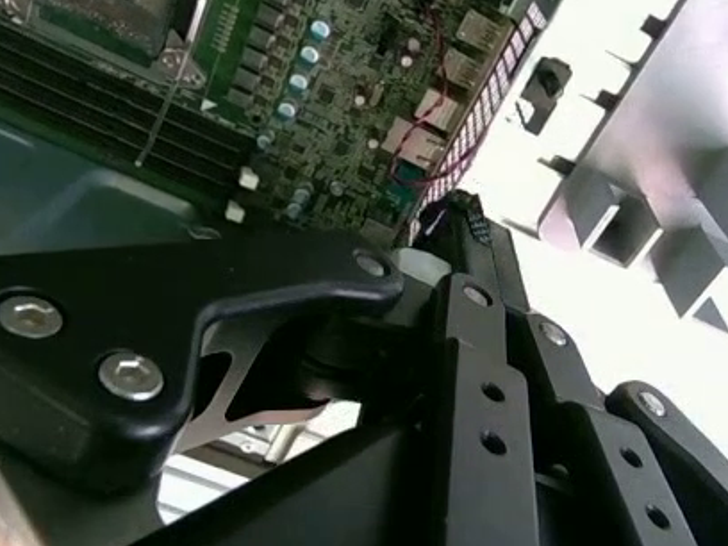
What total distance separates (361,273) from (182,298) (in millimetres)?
31

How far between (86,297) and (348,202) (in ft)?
0.941

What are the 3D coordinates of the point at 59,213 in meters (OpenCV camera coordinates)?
(-0.137, -0.027, 0.330)

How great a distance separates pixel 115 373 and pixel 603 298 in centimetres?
36.9

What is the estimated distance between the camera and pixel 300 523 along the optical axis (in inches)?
2.80

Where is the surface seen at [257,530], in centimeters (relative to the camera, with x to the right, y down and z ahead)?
(-1.0, 2.5, 6.8)

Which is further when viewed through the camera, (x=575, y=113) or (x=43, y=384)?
(x=575, y=113)

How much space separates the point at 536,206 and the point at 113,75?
0.727ft

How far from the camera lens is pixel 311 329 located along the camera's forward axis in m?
0.109

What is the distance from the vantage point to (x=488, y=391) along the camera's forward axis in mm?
96

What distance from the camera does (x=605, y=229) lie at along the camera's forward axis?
1.174 ft

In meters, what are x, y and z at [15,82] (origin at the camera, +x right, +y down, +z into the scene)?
(-0.165, -0.090, 0.348)

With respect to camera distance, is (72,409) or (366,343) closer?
(72,409)

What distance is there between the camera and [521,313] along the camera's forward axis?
0.128m

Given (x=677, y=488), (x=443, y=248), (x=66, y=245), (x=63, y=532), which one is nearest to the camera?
(x=63, y=532)

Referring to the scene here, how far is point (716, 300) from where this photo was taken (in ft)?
1.288

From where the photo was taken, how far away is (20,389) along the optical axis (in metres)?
0.072

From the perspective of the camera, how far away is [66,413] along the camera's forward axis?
0.231 ft

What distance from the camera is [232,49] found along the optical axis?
1.090 ft

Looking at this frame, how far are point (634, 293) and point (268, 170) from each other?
0.716 feet

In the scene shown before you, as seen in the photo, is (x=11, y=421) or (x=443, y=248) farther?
(x=443, y=248)

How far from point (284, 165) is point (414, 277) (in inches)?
9.44

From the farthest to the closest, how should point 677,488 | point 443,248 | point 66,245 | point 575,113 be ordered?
point 575,113, point 66,245, point 443,248, point 677,488
